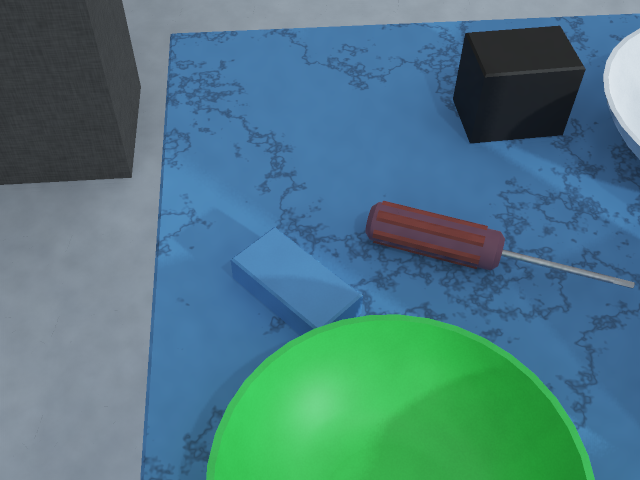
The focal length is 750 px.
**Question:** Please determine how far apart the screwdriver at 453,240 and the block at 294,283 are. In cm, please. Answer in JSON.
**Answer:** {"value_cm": 8.5}

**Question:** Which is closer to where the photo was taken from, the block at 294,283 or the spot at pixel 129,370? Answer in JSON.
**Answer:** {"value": "block at 294,283"}

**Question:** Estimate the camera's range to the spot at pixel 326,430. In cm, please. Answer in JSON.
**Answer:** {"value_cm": 32.6}

